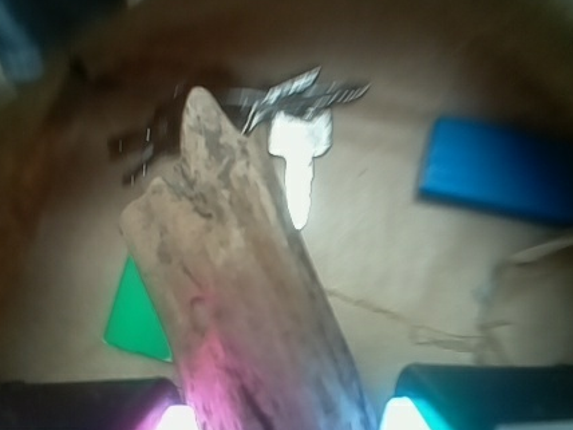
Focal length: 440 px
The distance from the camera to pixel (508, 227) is 19.4 centimeters.
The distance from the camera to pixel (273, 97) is 21.0 centimeters.
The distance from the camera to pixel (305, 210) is 20.0 centimeters.
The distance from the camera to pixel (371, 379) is 18.3 centimeters.
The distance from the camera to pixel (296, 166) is 20.3 centimeters.
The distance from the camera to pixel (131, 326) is 17.3 centimeters.
